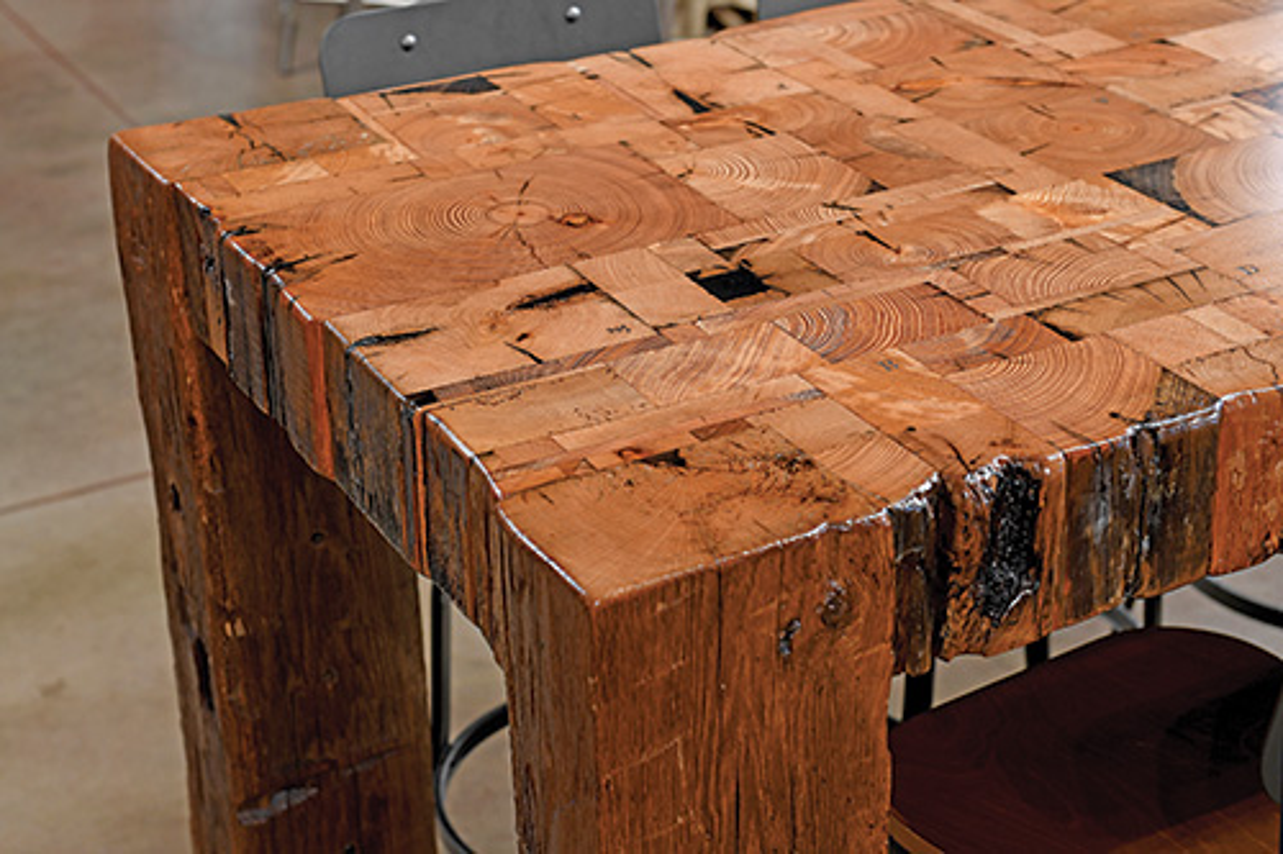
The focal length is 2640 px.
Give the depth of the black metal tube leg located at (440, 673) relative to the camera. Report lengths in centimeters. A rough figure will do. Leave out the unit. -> 297
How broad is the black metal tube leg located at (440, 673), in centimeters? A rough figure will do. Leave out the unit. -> 2
